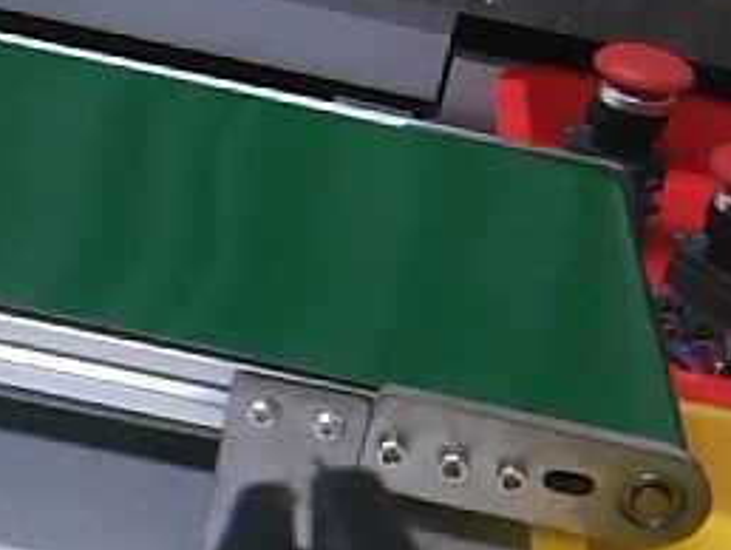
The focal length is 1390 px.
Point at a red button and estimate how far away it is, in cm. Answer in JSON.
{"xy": [641, 69], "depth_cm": 52.5}
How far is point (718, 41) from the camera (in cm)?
60.1
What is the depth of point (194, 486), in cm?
39.2
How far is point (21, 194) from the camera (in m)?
0.375
